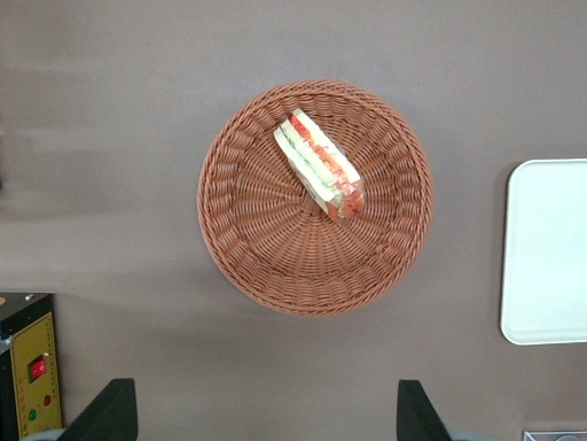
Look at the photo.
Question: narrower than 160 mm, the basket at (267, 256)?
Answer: nope

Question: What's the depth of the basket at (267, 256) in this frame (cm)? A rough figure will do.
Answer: 61

